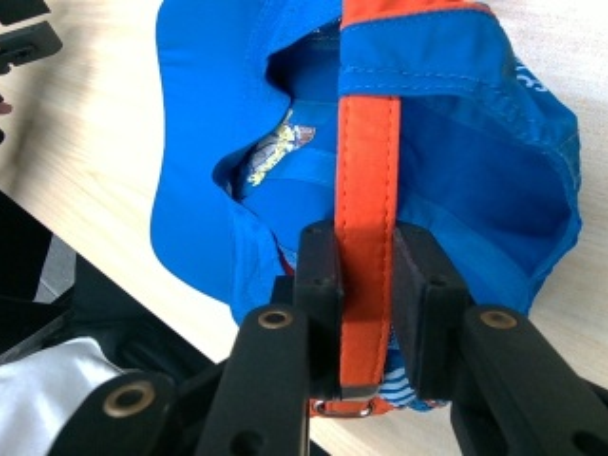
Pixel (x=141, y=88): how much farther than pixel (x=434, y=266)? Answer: 23.2 cm.
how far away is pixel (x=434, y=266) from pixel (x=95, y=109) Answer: 34.7 cm.
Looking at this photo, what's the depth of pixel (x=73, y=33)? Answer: 37.3 cm.
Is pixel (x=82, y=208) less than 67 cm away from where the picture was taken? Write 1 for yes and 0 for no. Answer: 1
